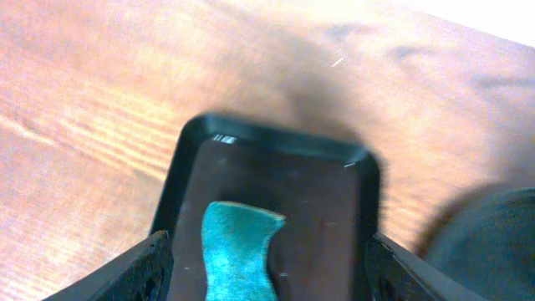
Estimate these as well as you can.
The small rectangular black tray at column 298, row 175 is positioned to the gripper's right.
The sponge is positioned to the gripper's left.
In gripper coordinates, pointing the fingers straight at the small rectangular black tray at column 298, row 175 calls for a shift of 29 mm to the right and 73 mm down.
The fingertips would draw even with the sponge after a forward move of 109 mm.
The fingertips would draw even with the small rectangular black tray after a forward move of 169 mm.
